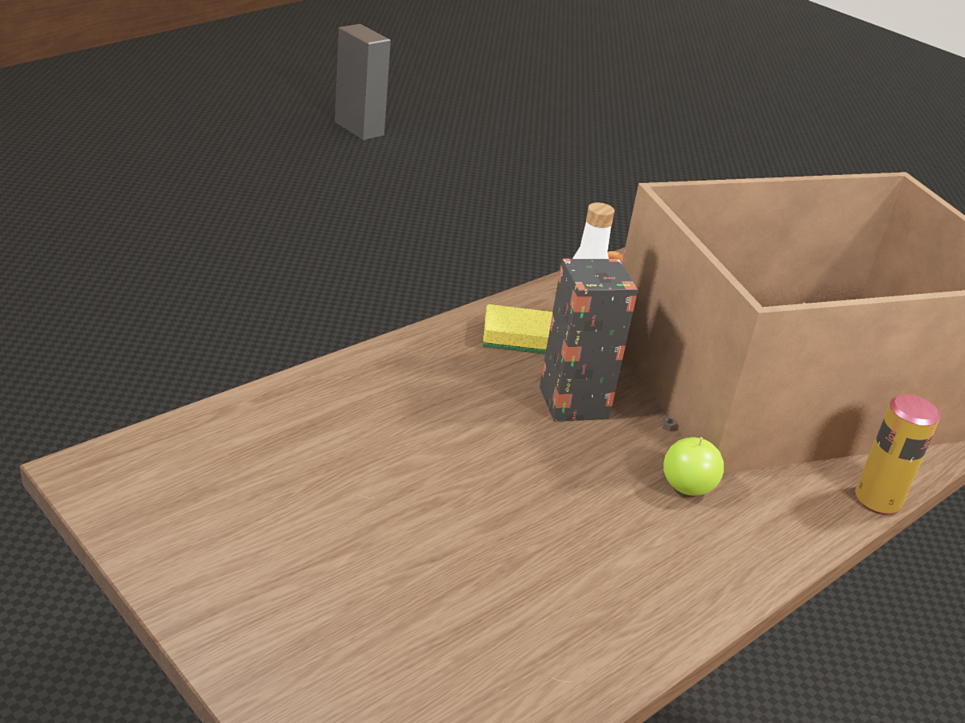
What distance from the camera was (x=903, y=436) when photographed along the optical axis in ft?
3.937

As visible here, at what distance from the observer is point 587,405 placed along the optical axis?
1.330 meters

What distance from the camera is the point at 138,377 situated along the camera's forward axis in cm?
275.5

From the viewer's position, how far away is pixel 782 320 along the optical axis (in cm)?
117.8

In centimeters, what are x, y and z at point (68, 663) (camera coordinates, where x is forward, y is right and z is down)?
(203.6, -74.9, 54.8)

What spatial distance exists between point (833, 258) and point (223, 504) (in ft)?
2.941

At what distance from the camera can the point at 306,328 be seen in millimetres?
3014

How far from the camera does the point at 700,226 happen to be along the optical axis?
144.7cm

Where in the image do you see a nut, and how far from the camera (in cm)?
(668,423), 134.3 cm

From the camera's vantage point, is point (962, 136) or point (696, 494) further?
point (962, 136)

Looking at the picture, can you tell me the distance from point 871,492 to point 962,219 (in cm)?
39.9

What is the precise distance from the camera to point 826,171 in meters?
4.300

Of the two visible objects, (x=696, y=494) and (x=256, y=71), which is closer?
(x=696, y=494)

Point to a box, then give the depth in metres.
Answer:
(587, 338), 1.273 metres

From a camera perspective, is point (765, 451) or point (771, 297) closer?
point (765, 451)

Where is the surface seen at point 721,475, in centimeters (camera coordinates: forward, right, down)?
(123.2, 26.2, 12.5)

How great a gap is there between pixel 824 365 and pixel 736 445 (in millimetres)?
131

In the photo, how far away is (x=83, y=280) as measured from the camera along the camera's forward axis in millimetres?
3085

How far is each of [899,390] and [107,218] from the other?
2673 millimetres
